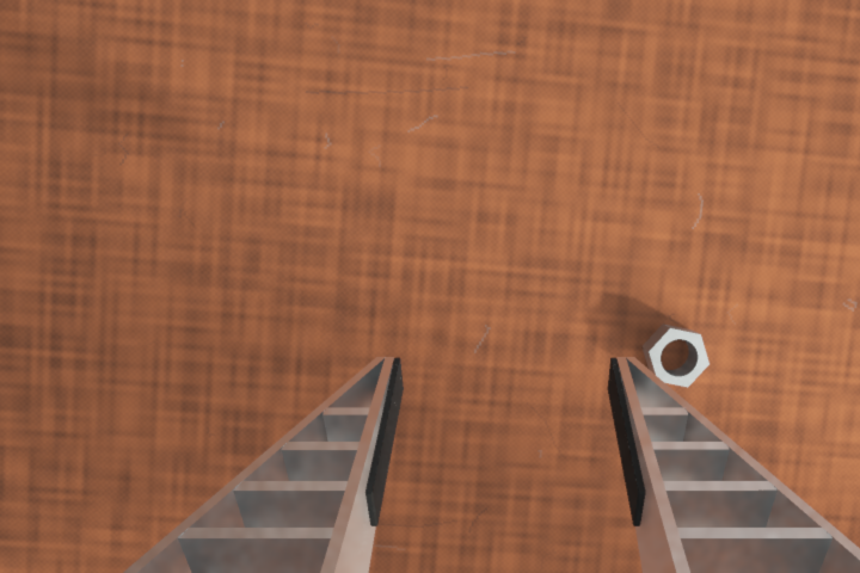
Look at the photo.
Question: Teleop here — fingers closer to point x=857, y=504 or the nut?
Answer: the nut

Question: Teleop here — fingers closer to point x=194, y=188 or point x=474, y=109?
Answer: point x=474, y=109

